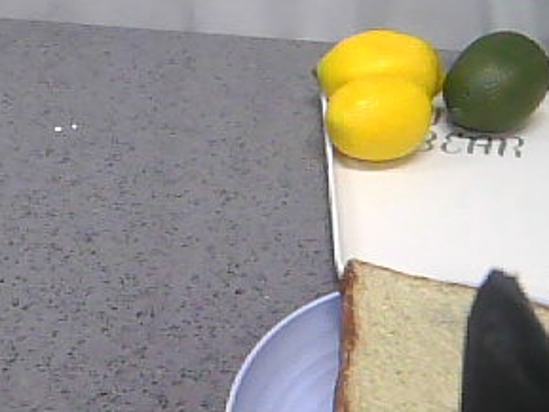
1. If a printed copy of the photo were rotated by 180 degrees twice, where would the lemon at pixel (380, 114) be, left or right?
A. left
B. right
B
2. Would the lemon appear on the right or left if this photo were shown unmirrored?
A. right
B. left
A
